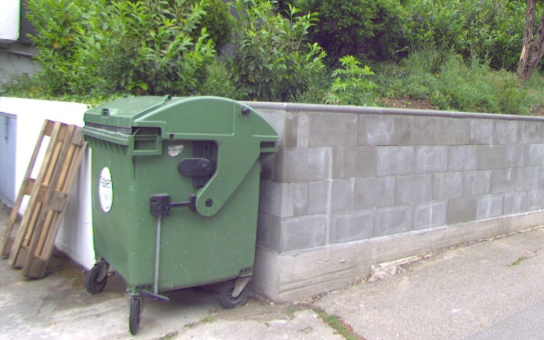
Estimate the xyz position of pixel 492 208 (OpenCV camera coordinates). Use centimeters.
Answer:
(231, 40, 568)

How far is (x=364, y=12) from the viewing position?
6677mm

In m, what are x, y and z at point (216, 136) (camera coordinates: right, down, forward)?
(-0.35, -0.21, 3.58)

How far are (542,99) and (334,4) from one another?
17.0 ft

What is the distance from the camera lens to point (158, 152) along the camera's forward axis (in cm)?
352

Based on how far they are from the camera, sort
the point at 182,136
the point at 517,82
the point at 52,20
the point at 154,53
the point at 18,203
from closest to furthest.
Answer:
the point at 182,136
the point at 154,53
the point at 18,203
the point at 52,20
the point at 517,82

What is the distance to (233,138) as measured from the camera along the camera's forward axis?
3666mm

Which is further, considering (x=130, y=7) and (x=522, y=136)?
(x=522, y=136)

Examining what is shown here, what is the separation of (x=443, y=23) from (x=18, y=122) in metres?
7.70

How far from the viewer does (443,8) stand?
1052 cm

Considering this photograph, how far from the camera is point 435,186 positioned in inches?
201

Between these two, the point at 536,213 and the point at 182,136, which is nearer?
the point at 182,136

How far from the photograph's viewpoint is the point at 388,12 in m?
7.25

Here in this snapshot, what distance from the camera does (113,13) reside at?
4898 mm

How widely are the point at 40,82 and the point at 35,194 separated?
11.1ft

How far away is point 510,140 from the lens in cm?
577

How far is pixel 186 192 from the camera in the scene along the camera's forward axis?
142 inches

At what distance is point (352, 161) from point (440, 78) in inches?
188

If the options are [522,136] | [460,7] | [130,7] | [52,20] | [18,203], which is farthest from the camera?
[460,7]

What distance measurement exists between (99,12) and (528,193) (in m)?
4.77

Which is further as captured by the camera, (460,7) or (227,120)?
(460,7)

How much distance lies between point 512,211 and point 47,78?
19.9 feet

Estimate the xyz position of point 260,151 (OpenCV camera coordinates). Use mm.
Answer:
(-68, -125, 3786)
